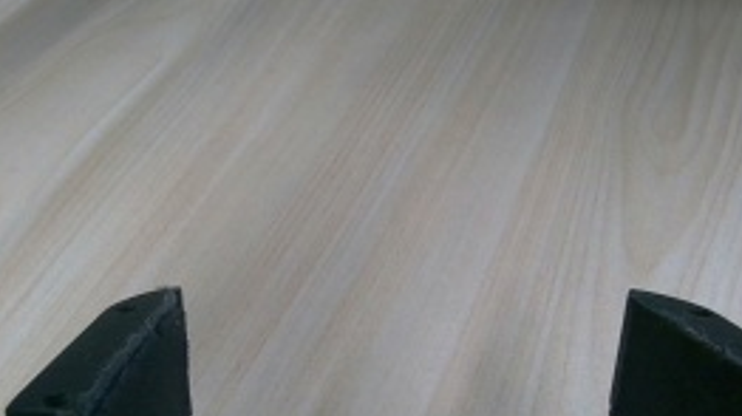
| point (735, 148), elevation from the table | 0 millimetres |
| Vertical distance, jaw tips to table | 35 millimetres |
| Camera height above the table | 136 millimetres |
